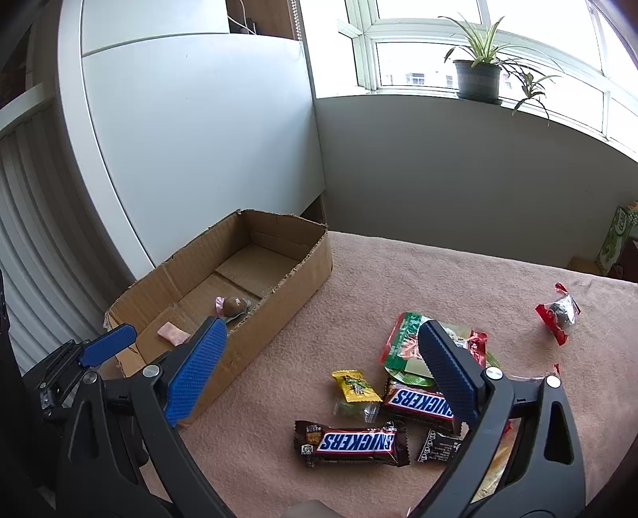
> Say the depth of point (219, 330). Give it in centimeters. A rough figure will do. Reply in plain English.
Point (219, 330) is at a depth of 10 centimeters.
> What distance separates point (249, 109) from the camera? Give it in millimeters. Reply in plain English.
In this image, the depth of point (249, 109) is roughly 440 millimeters.
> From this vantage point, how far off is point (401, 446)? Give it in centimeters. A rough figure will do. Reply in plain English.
Point (401, 446) has a depth from the camera of 13 centimeters.
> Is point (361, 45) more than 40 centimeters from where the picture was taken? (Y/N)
Y
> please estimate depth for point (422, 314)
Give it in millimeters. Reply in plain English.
The z-distance from the camera to point (422, 314) is 235 millimeters.
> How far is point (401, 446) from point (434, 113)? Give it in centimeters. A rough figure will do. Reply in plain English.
The actual distance between point (401, 446) and point (434, 113) is close to 70 centimeters.
